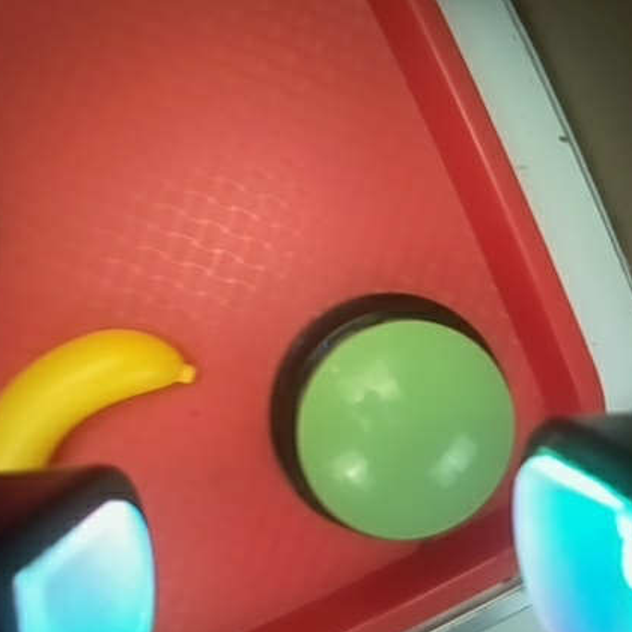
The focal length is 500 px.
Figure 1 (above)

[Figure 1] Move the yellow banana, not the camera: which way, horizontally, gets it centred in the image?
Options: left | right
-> right
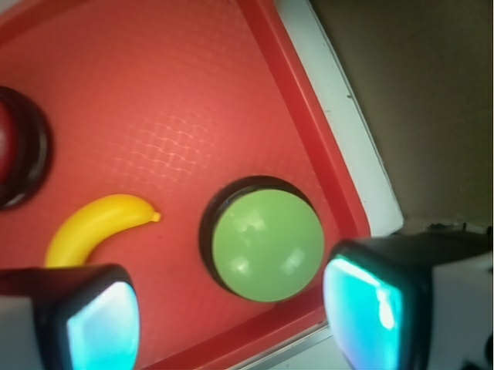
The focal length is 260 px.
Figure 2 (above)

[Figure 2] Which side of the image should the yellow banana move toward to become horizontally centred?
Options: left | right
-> right
